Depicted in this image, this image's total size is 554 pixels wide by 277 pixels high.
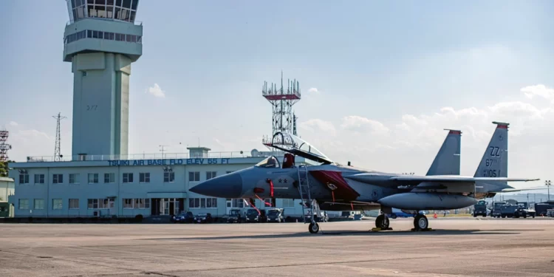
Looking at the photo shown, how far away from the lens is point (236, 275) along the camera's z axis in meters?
9.16

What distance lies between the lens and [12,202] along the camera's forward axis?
7944 centimetres

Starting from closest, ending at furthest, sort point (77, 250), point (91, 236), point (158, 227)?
1. point (77, 250)
2. point (91, 236)
3. point (158, 227)

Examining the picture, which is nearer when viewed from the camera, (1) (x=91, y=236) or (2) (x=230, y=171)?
(1) (x=91, y=236)

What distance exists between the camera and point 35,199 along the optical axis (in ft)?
226

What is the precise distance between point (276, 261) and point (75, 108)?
6642 centimetres

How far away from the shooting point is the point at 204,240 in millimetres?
18328

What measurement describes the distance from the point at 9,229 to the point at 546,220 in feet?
120

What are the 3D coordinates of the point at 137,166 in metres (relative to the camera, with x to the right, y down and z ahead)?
(-14.50, 2.92, 65.75)

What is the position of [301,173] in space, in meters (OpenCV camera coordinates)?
(0.92, 1.32, 23.47)

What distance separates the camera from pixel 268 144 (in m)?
23.9

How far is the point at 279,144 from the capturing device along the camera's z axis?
78.1 ft

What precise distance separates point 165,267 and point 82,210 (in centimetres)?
5956

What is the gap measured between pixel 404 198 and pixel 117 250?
42.7ft

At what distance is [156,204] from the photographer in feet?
214

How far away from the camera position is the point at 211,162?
204 ft

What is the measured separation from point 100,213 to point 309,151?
152 ft

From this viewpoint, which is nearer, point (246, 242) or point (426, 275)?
point (426, 275)

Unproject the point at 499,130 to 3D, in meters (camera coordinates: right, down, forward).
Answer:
(10.18, -0.37, 28.84)

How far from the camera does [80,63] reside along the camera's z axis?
72.3m

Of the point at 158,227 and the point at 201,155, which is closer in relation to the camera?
the point at 158,227

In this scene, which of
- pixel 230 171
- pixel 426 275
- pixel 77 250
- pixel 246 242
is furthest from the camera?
pixel 230 171

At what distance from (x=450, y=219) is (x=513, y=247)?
127 ft
